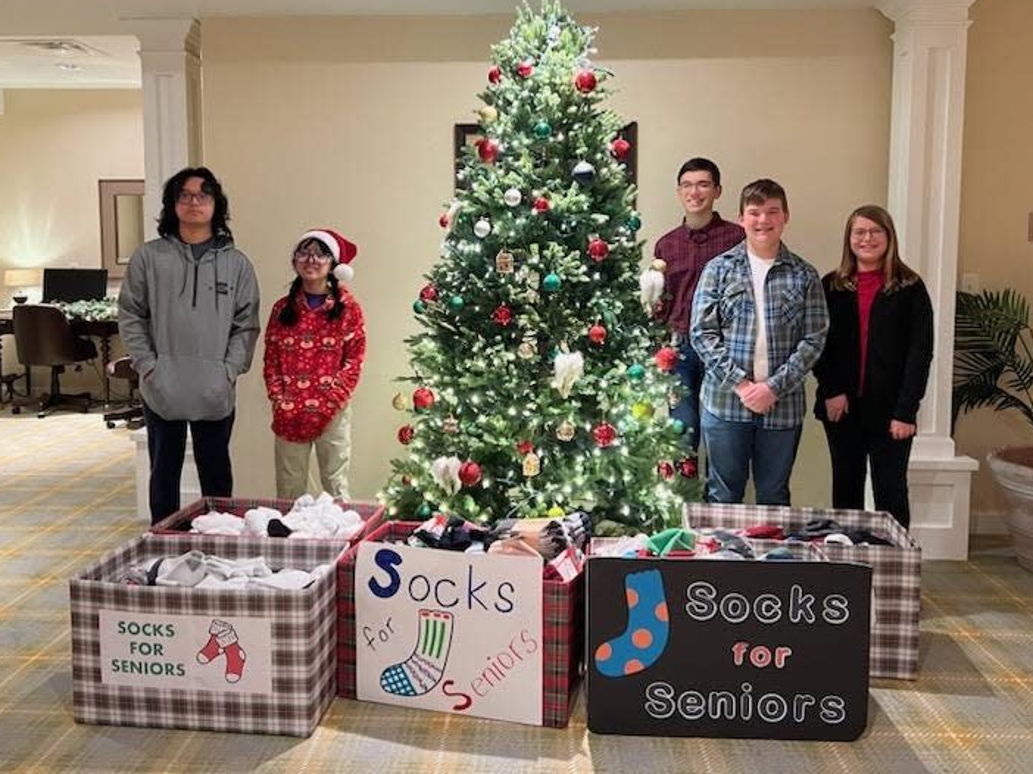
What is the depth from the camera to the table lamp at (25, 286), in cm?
757.4
